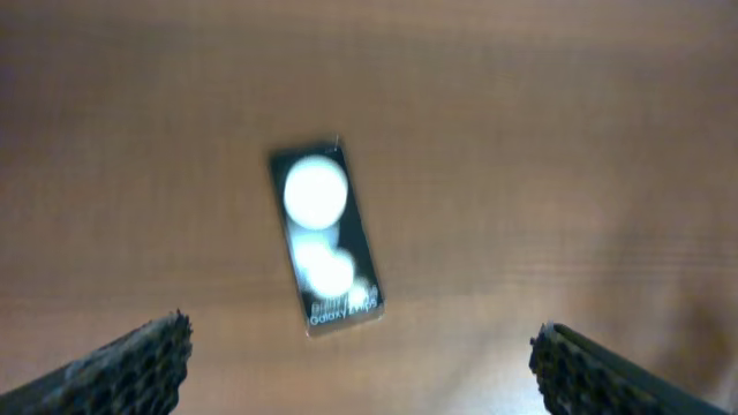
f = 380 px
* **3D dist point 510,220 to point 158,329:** 34 centimetres
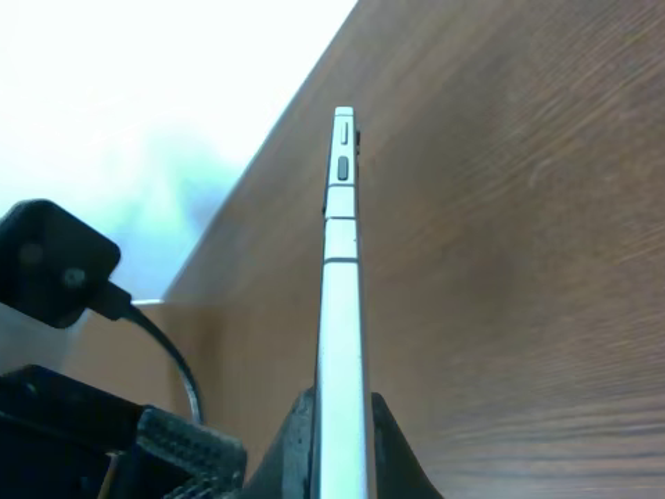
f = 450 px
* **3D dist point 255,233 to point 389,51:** 32 centimetres
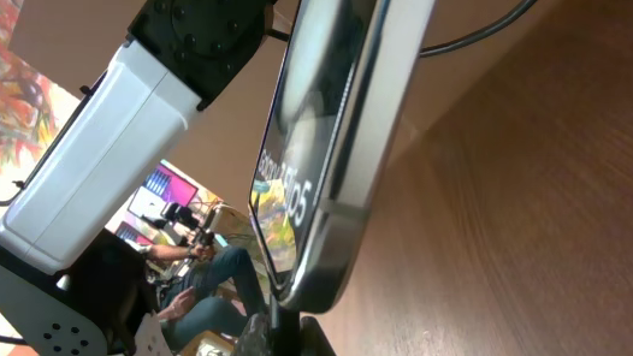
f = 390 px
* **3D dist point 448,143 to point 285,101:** 65 centimetres
